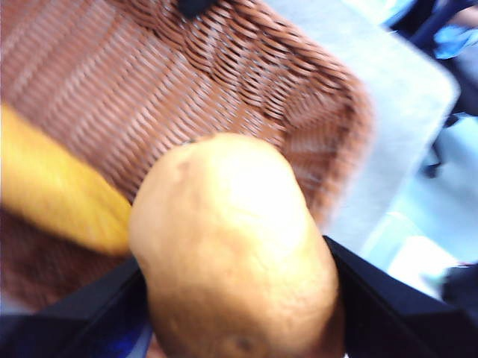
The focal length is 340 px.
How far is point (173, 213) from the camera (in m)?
0.089
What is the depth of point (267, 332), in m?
0.084
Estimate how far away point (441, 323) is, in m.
0.077
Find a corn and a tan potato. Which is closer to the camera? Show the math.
Corn: at (52, 191), depth ≈ 22.9 cm
Tan potato: at (235, 254), depth ≈ 8.4 cm
Depths: 8.4 < 22.9
Answer: tan potato
